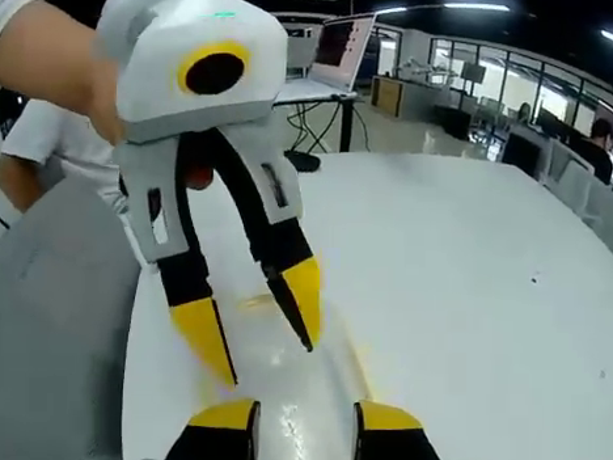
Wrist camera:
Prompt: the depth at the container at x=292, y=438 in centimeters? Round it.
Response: About 18 cm.

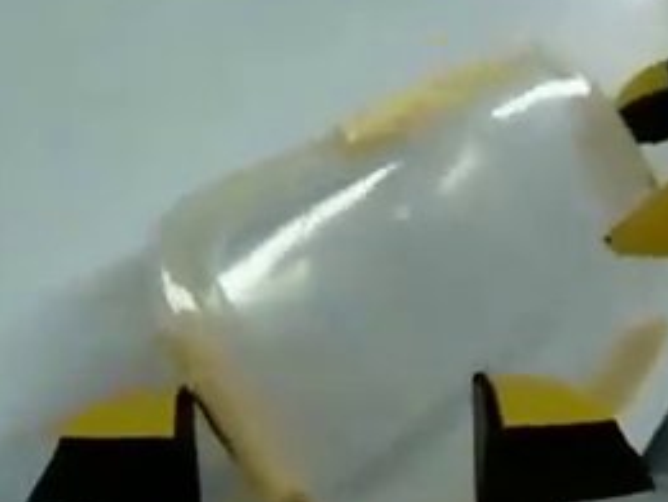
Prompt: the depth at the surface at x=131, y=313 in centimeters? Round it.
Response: About 17 cm.

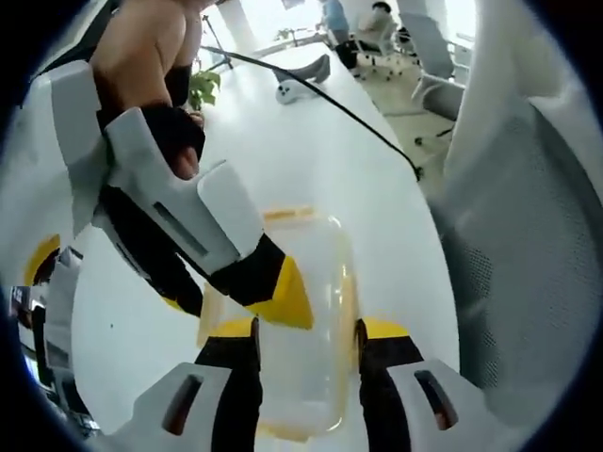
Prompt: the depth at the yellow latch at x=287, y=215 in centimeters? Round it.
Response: About 25 cm.

